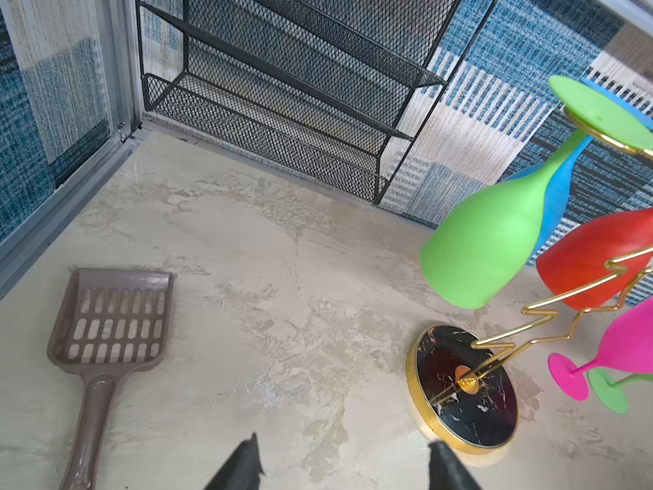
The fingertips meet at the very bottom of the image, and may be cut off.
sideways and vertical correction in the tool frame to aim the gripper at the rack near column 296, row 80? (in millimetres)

Shift 53 mm to the left and 114 mm up.

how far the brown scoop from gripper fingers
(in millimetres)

The brown scoop is 303 mm away.

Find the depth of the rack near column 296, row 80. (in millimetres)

Looks like 405 mm.

